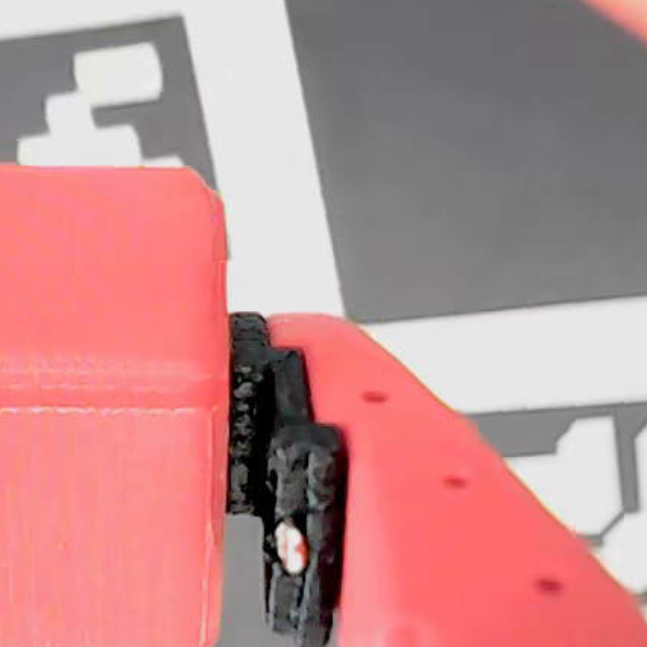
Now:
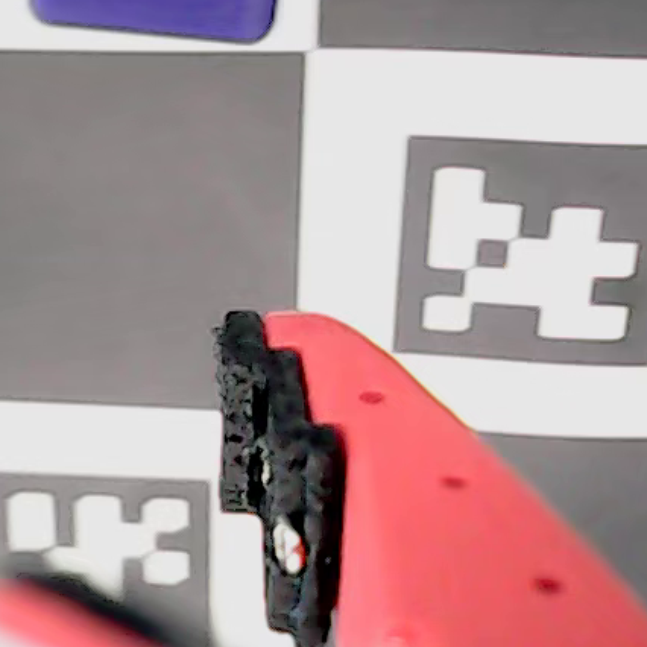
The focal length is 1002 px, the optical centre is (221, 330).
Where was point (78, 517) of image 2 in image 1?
out of view
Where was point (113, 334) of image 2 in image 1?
out of view
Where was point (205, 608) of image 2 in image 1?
out of view
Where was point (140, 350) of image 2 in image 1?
out of view
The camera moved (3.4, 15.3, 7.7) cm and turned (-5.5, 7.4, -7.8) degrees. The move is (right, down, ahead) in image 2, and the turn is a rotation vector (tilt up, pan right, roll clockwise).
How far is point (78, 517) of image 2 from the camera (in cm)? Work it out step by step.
In image 1: out of view, so can't triangulate
Estimated depth ≈ 29.1 cm
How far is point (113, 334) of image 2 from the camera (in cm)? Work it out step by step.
In image 1: out of view, so can't triangulate
Estimated depth ≈ 26.3 cm
